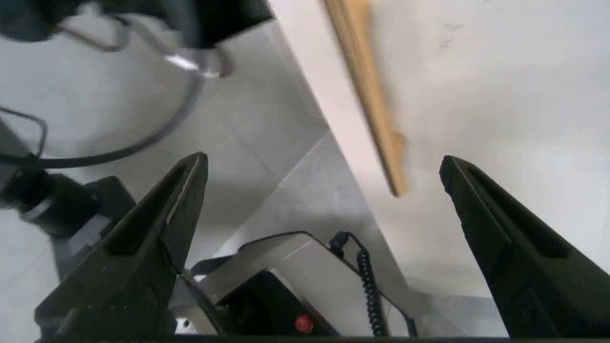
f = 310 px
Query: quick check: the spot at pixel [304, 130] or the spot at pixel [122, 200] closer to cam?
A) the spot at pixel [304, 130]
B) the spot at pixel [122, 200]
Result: B
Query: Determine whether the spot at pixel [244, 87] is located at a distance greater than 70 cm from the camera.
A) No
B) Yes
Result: B
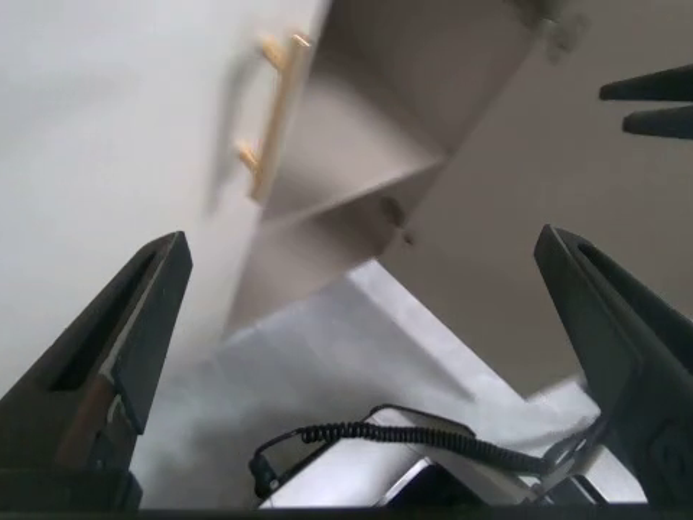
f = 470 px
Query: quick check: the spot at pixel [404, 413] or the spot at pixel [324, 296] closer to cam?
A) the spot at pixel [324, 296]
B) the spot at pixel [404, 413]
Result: B
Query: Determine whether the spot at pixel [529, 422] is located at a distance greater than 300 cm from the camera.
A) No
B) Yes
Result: A
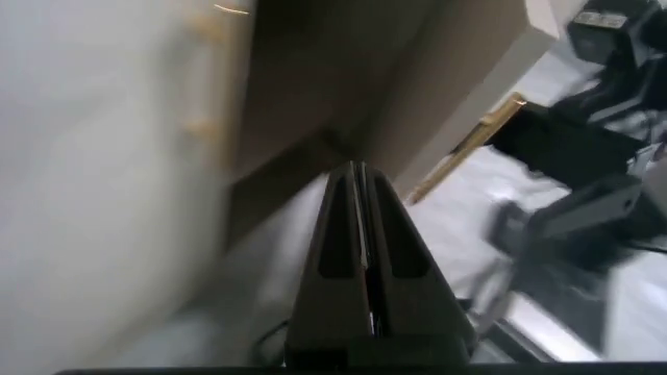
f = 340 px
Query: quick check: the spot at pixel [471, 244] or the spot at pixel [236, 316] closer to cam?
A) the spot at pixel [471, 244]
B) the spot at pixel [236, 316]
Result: B
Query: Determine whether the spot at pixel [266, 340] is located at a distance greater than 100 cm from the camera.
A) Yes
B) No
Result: B
